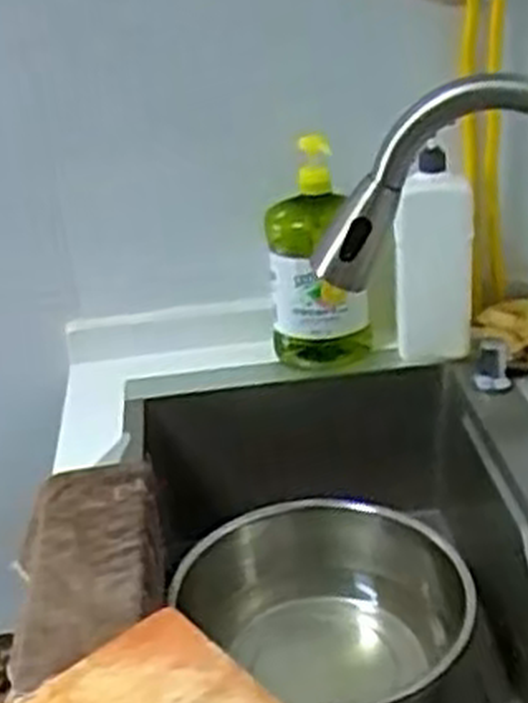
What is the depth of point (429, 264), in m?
1.085
